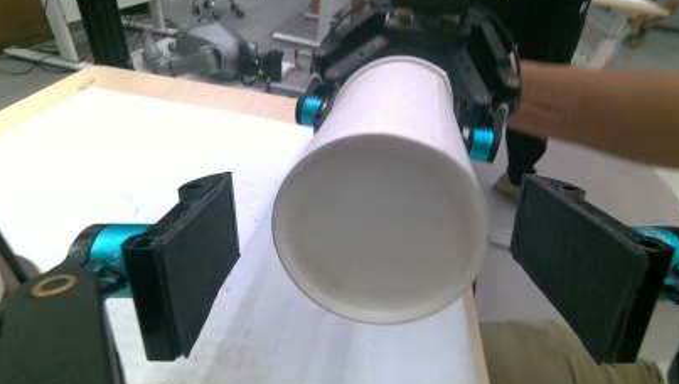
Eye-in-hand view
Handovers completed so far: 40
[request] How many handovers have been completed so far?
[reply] 40 handovers
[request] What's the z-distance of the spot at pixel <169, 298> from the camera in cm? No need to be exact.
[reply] 7cm
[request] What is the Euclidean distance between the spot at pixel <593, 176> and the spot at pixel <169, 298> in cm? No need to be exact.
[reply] 190cm
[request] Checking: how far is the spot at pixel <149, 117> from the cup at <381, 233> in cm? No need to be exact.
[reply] 47cm
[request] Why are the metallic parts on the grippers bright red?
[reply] The metallic parts on the grippers are blue, not red.
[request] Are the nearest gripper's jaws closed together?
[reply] No, the jaws are wide open with a gap between them.
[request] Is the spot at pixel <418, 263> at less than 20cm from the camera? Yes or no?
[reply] yes
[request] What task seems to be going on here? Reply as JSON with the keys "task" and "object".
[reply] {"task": "gripping or handing over an item between two grippers", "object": "white paper cup"}
